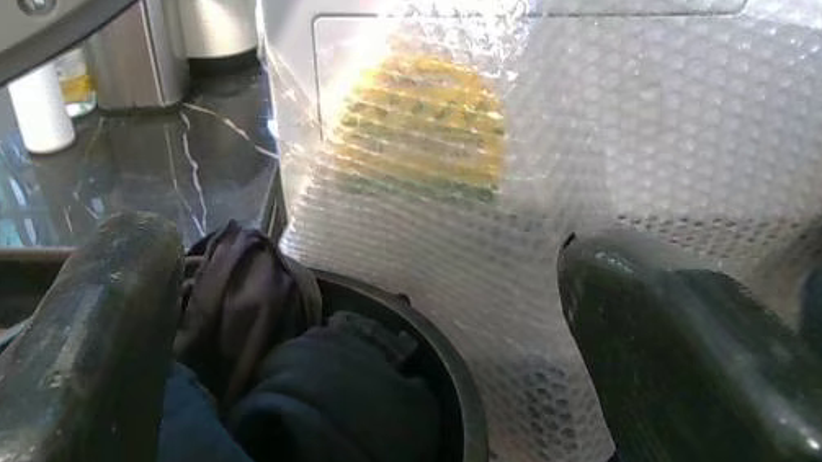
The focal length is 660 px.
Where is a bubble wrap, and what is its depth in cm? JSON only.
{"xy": [589, 74], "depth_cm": 26.8}
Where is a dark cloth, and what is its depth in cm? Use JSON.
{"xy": [250, 297], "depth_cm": 31.2}
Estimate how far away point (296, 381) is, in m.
0.281
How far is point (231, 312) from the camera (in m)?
0.309
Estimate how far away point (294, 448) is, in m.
0.261
